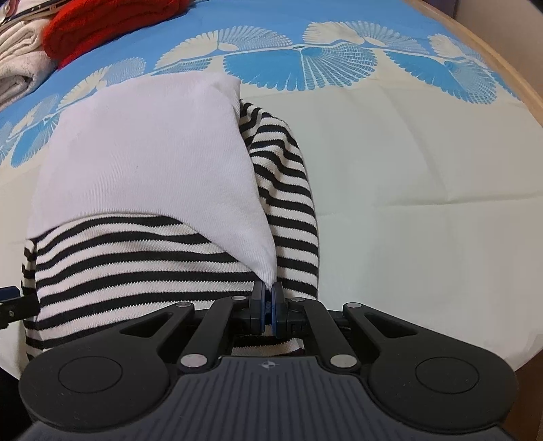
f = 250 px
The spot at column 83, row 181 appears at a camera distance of 159 millimeters.
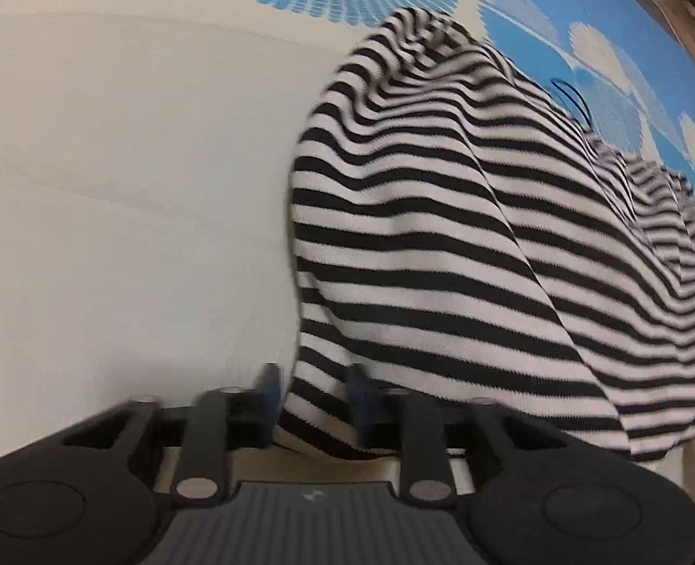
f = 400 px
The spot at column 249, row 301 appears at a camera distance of 199 millimeters.
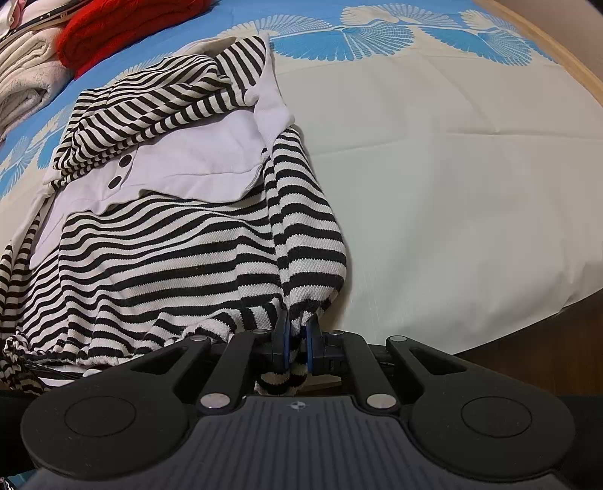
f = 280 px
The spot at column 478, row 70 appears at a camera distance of 301 millimeters.
